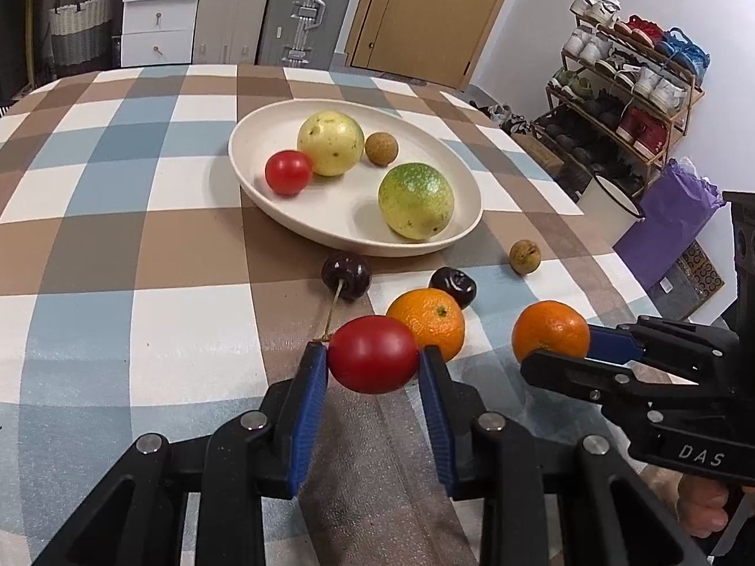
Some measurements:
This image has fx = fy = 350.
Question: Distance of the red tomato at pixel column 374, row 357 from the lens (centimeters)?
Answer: 11.4 cm.

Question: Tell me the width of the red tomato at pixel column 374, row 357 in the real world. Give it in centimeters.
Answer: 3.2 cm.

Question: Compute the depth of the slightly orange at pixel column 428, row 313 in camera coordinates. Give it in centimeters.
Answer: 16.2 cm.

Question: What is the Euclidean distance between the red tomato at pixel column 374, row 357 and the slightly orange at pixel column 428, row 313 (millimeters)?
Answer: 55 mm.

